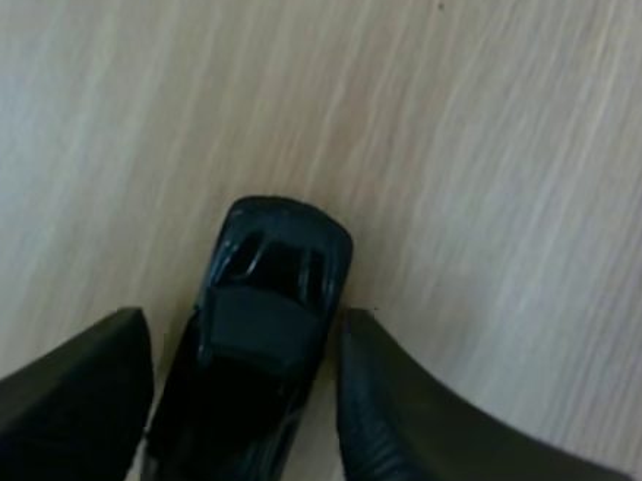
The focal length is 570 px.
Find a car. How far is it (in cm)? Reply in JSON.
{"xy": [263, 293], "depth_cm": 11.0}
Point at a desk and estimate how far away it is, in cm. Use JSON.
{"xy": [509, 38], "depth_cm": 12.7}
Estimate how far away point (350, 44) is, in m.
0.13
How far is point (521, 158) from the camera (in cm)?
12.7
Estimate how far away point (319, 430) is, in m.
0.13
